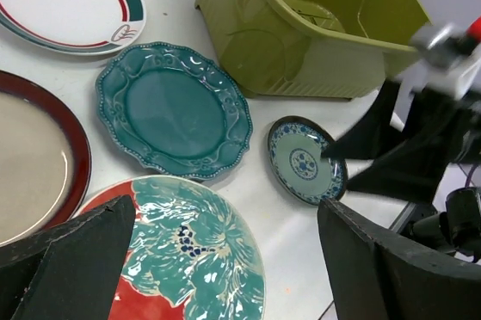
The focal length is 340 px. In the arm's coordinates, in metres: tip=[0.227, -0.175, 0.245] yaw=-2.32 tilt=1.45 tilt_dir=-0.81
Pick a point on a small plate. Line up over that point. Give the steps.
Small plate: pixel (297, 141)
Where the gripper would land: (117, 293)
Gap right in the image ≈ 0.227 m
Gap up in the image ≈ 0.248 m
Image right, in the arm's axes = (cos(yaw), sin(yaw)) = (cos(-2.32), sin(-2.32)) = (-0.681, -0.732)
Image up, in the arm's axes = (-sin(yaw), cos(yaw)) = (0.732, -0.681)
Move = gap right × image right + gap up × image up = 0.227 × (-0.681, -0.732) + 0.248 × (0.732, -0.681) = (0.027, -0.335) m
New position = tip + move = (0.227, -0.175) + (0.027, -0.335) = (0.254, -0.510) m
Length of the move = √(0.027² + (-0.335)²) = 0.336 m
Lined up before moving (within 0.02 m)? 0.336 ≥ 0.02, so no
